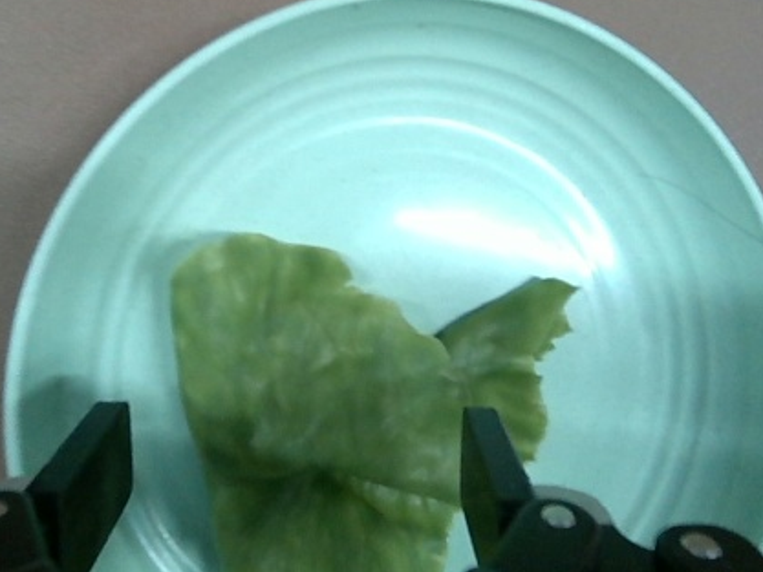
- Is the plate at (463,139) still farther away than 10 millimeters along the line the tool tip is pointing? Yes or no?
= Yes
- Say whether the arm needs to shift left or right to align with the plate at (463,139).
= right
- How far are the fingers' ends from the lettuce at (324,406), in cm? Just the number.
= 1.2
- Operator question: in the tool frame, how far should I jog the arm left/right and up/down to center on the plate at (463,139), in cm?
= right: 4.3 / up: 7.2
